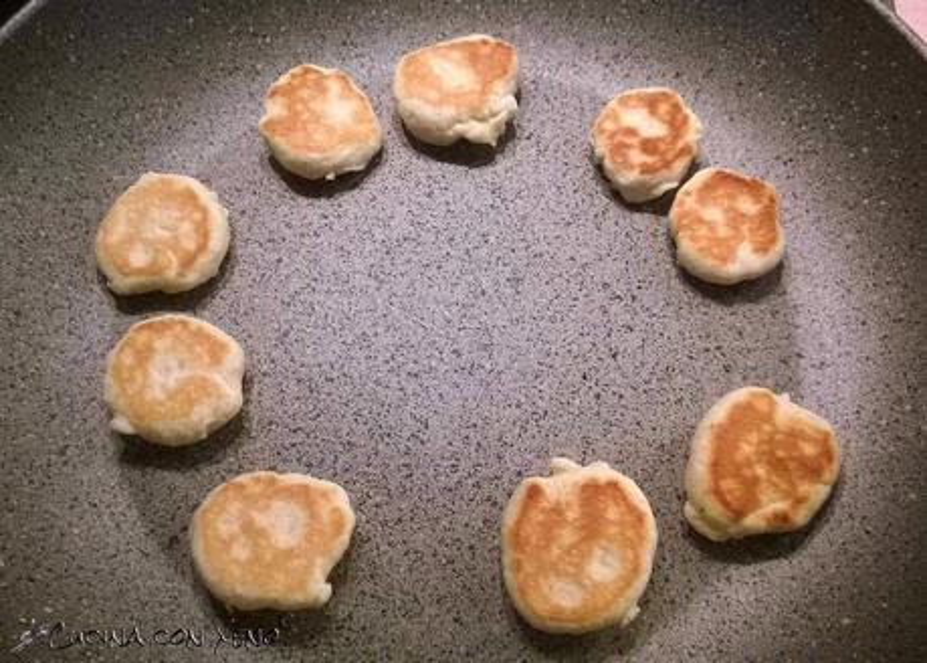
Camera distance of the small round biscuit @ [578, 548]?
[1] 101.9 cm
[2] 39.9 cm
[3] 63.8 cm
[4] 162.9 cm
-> [2]
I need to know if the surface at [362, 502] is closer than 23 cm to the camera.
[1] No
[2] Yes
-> [1]
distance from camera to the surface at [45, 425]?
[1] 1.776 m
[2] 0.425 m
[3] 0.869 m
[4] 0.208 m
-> [2]
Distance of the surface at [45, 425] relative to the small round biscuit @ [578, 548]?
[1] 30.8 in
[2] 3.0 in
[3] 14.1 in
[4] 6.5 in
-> [4]
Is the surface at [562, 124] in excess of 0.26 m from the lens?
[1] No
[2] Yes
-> [2]
